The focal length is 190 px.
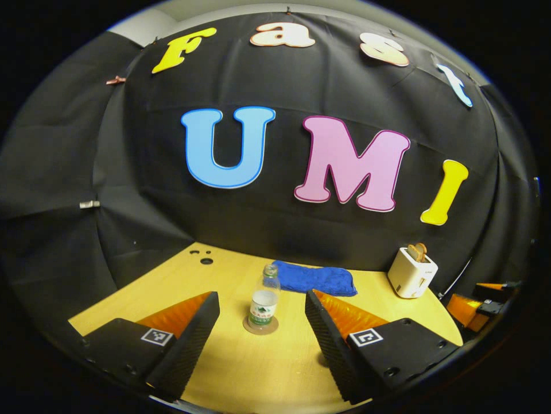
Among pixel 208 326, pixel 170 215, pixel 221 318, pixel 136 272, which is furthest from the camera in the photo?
pixel 170 215

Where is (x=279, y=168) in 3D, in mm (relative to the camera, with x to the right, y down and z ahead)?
(14, -136, 573)

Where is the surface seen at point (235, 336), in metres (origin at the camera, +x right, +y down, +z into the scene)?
(-0.094, 0.358, 0.342)

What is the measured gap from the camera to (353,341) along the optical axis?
63 mm

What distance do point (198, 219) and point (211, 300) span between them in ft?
2.08

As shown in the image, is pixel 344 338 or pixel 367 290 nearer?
pixel 344 338

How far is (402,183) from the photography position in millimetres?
515

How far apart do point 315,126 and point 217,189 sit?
409 millimetres

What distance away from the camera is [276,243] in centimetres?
68.4

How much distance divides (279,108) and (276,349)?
75.7 cm

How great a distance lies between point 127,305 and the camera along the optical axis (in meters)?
0.32

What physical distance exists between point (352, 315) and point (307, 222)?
534mm

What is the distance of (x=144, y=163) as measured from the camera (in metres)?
0.64

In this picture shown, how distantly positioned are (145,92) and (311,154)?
2.685ft

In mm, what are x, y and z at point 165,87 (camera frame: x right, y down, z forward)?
(-457, -582, 519)

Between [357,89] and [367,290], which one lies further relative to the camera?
[367,290]

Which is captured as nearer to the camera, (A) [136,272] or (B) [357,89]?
(B) [357,89]

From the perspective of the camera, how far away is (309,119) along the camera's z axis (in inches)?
19.76

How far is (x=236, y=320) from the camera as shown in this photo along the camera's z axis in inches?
15.71

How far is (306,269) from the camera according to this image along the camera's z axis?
2.188 feet

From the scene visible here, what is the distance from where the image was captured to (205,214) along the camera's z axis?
686 millimetres

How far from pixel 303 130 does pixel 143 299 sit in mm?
755

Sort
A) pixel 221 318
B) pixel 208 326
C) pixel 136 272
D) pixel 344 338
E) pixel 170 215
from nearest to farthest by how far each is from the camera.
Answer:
1. pixel 344 338
2. pixel 208 326
3. pixel 221 318
4. pixel 136 272
5. pixel 170 215
